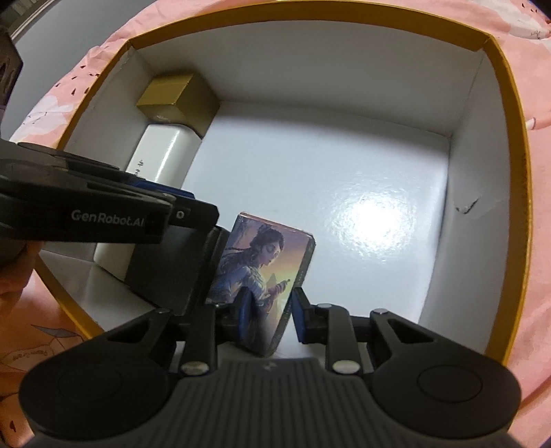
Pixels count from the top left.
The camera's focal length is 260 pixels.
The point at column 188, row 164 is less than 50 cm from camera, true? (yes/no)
Yes.
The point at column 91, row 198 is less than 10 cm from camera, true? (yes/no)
Yes.
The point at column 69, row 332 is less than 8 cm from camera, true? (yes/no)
No.
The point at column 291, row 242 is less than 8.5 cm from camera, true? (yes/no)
No.
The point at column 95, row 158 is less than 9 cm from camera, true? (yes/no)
No.
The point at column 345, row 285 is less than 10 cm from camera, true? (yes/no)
No.
